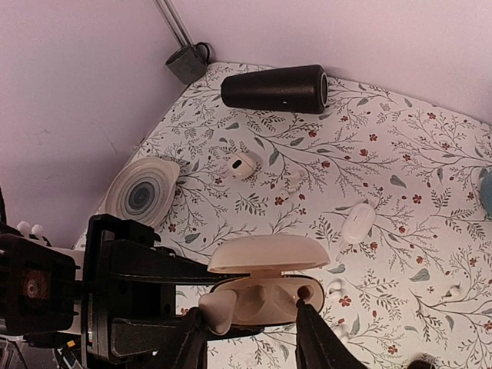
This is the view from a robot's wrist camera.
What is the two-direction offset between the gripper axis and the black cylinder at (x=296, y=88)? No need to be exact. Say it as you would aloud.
Right by nine centimetres; up by five centimetres.
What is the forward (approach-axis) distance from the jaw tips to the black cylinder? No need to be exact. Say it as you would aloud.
Forty-two centimetres.
